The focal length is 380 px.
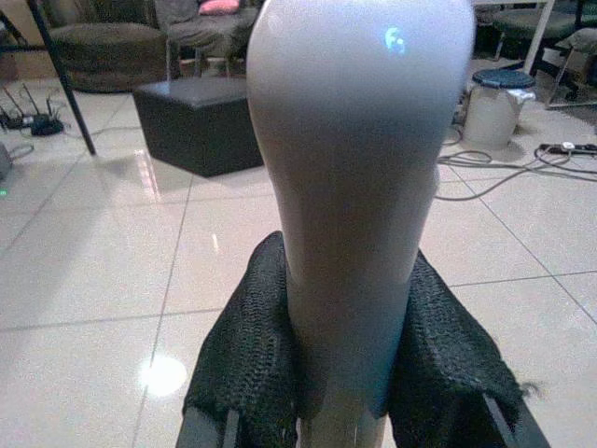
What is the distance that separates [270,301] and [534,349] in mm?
946

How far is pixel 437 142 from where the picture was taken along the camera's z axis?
0.071 m

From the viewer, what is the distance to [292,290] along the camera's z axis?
6.2cm

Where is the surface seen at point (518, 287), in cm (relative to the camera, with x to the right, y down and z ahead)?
(54.9, 15.2, 95.6)

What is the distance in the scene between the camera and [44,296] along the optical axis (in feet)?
3.136

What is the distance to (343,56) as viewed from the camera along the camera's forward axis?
0.207 ft

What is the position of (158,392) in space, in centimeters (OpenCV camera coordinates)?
(-28.3, 32.8, 75.3)

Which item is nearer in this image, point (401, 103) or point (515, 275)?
point (401, 103)

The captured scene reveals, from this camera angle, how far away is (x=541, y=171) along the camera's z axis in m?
1.386

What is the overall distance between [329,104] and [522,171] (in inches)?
61.56

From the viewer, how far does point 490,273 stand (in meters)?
0.991

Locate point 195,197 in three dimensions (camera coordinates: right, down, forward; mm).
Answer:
(-360, -100, 1299)

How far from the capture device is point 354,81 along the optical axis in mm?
64

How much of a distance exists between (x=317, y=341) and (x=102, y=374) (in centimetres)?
88.6

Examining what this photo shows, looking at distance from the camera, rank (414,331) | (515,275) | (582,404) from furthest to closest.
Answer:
(515,275), (582,404), (414,331)

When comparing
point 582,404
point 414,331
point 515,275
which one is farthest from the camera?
point 515,275

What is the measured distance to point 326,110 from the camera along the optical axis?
0.066 m

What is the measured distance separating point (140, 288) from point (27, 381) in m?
0.289

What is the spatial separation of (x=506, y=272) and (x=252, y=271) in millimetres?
1085

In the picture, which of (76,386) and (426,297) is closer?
(426,297)

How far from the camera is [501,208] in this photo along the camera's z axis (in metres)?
1.213

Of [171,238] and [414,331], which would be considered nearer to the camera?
[414,331]
